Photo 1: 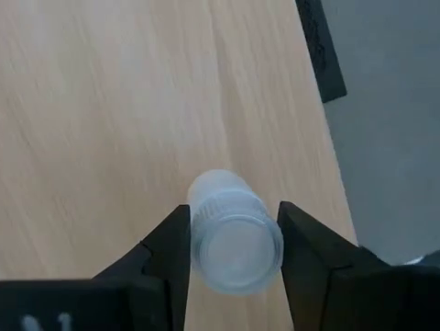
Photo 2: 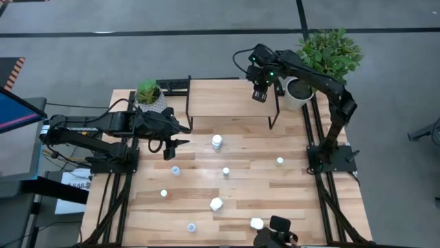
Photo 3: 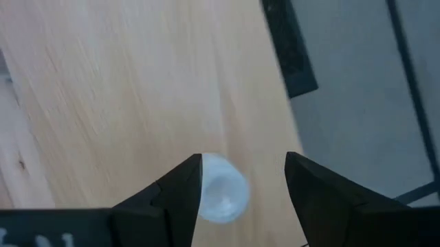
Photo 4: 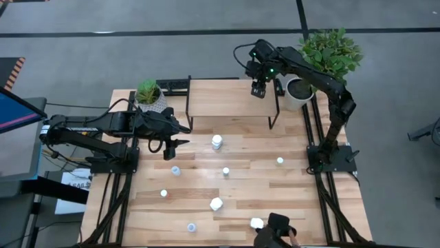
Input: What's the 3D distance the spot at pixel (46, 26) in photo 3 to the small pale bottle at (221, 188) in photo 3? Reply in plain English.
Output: 17.7 cm or so.
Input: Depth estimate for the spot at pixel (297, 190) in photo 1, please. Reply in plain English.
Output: 17.7 cm from the camera.
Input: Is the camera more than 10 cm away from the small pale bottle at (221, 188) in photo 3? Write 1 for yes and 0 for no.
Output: 1
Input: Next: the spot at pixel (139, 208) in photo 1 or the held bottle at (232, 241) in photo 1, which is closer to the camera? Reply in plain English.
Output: Pretty sure it's the held bottle at (232, 241) in photo 1.
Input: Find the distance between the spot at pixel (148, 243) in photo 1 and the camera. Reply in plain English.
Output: Around 7.2 cm.
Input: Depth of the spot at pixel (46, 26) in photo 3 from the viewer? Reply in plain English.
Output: Looks like 16.1 cm.
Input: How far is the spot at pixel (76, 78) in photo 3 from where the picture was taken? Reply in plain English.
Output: The spot at pixel (76, 78) in photo 3 sits about 16.4 cm away.
